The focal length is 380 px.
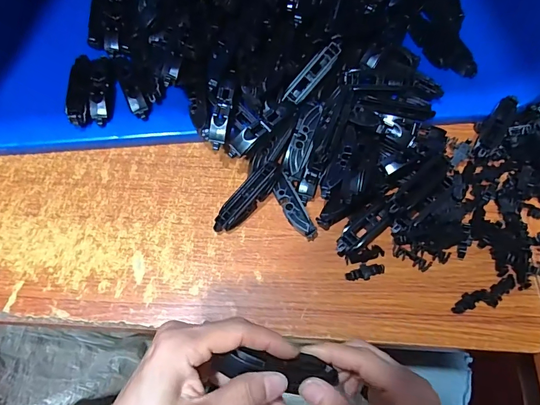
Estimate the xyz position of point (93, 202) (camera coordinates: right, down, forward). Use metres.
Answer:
(-0.167, 0.000, 0.356)

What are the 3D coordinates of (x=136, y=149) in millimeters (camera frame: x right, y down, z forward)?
(-137, -54, 384)

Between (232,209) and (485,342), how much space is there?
0.244 m

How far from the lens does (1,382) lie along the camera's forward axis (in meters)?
0.370

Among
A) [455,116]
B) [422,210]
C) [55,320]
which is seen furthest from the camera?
[455,116]

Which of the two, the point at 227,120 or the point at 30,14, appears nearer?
the point at 227,120

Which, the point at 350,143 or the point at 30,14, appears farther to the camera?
the point at 30,14

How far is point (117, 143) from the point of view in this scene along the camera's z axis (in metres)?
0.375

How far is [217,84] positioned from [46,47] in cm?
22.5

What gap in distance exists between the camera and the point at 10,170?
0.367 metres

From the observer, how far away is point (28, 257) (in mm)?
330

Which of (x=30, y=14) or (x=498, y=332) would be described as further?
(x=30, y=14)

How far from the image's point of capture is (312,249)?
34.3 cm

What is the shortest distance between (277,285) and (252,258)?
3.3cm

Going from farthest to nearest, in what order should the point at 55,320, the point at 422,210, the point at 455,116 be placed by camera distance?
the point at 455,116, the point at 422,210, the point at 55,320

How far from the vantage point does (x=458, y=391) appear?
46.9cm

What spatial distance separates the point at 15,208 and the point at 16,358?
0.589 ft

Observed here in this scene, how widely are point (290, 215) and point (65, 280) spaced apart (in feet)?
0.668

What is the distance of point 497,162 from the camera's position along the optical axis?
387 millimetres

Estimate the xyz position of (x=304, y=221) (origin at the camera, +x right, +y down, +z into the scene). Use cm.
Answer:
(3.1, 1.7, 34.2)

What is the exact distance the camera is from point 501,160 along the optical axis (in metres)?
0.390

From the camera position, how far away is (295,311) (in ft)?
1.052

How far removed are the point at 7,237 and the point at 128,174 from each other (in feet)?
0.384
